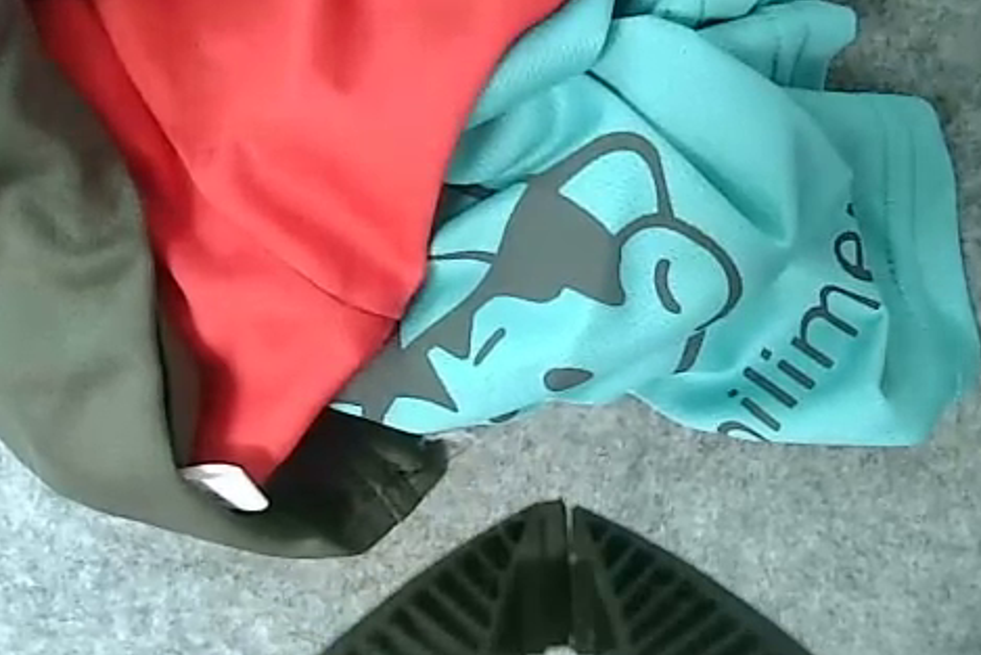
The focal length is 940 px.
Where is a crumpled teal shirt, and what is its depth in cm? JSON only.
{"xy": [680, 229], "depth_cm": 17.8}
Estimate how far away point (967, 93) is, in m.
0.217
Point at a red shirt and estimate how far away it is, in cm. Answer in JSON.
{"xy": [275, 114], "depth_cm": 17.8}
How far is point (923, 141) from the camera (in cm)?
20.9
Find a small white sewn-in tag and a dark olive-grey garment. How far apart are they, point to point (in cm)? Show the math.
Small white sewn-in tag: at (222, 484), depth ≈ 19.2 cm
Dark olive-grey garment: at (51, 346), depth ≈ 18.2 cm
Offset across the image ≈ 4.0 cm
Depth offset = 19.2 - 18.2 = 1.0 cm
Distance = √(offset across the image² + depth offset²) = √(4.0² + 1.0²) = 4.1 cm
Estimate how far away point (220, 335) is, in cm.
18.9
